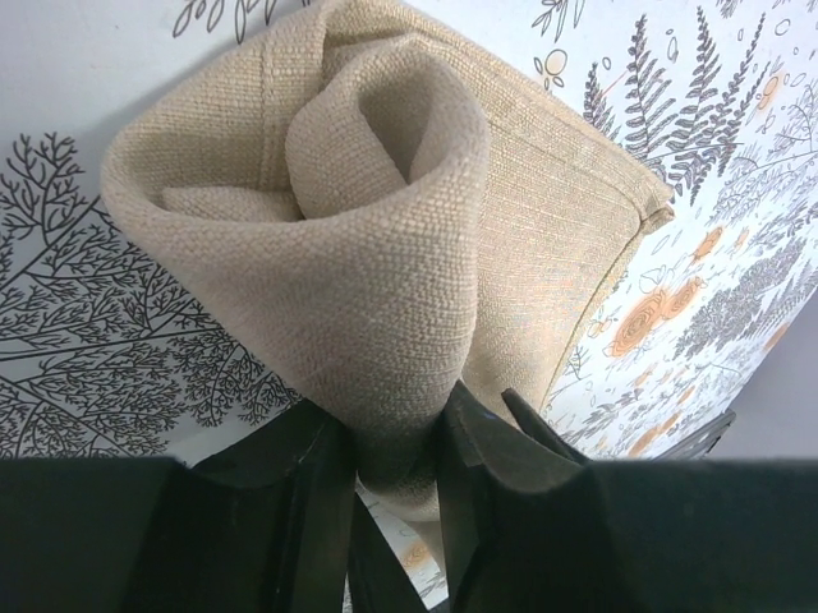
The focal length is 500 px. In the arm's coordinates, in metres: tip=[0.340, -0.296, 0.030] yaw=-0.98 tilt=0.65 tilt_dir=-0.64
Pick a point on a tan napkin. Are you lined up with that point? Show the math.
Tan napkin: pixel (399, 220)
Going straight down, the gripper lands at: (372, 349)
Offset right in the image ≈ -0.018 m (as if seen from straight overhead; perspective puts the point's pixel right of the landing spot)
Offset up in the image ≈ 0.069 m
Image right, in the arm's axes = (cos(yaw), sin(yaw)) = (cos(-0.98), sin(-0.98)) = (0.557, -0.830)
Image up, in the arm's axes = (-sin(yaw), cos(yaw)) = (0.830, 0.557)
Move = offset right × image right + offset up × image up = -0.018 × (0.557, -0.830) + 0.069 × (0.830, 0.557) = (0.047, 0.053) m
Goal = tip + move = (0.340, -0.296) + (0.047, 0.053) = (0.387, -0.243) m
Length of the move = √(0.047² + 0.053²) = 0.071 m
Lined up (within 0.02 m)? 0.071 ≥ 0.02, so no
